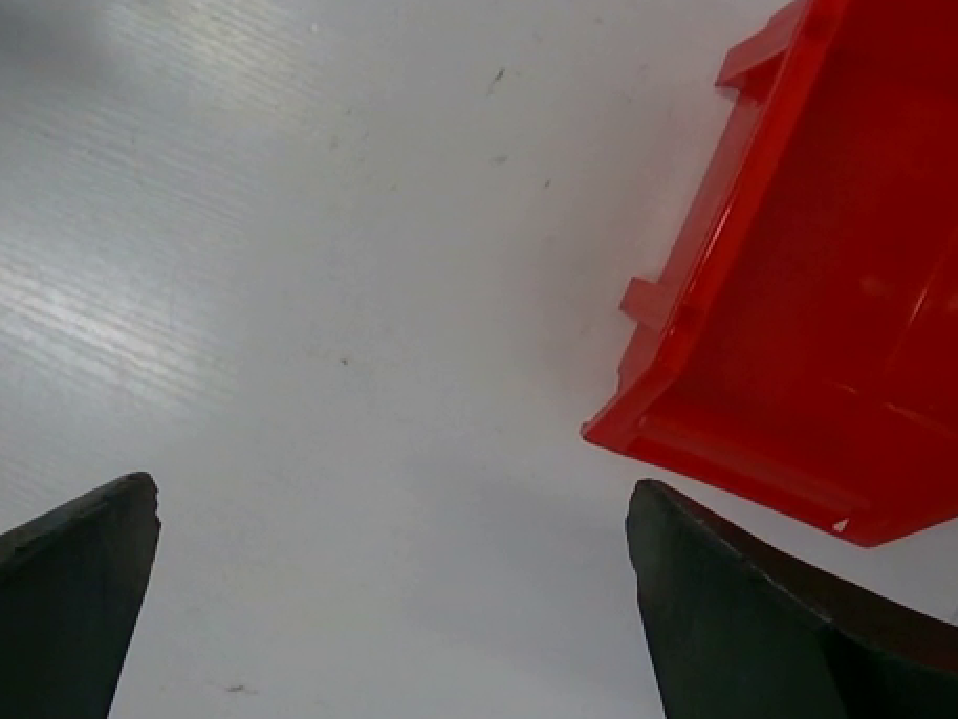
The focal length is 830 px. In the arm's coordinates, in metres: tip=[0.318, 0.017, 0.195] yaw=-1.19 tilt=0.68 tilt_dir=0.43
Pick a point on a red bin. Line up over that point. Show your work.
Red bin: at (877, 252)
Spot straight below the gripper: (428, 348)
Error right in the image: about 0.174 m
Error up in the image: about 0.039 m
Image right, in the arm's axes = (cos(yaw), sin(yaw)) = (cos(-1.19), sin(-1.19)) = (0.372, -0.928)
Image up, in the arm's axes = (-sin(yaw), cos(yaw)) = (0.928, 0.372)
Move = error right * image right + error up * image up = 0.174 * (0.372, -0.928) + 0.039 * (0.928, 0.372) = (0.101, -0.147) m
New position = tip + move = (0.318, 0.017) + (0.101, -0.147) = (0.419, -0.130) m
Distance to move = sqrt(0.101^2 + (-0.147)^2) = 0.178 m
Lined up before the move (within 0.02 m)? 0.178 >= 0.02, so no
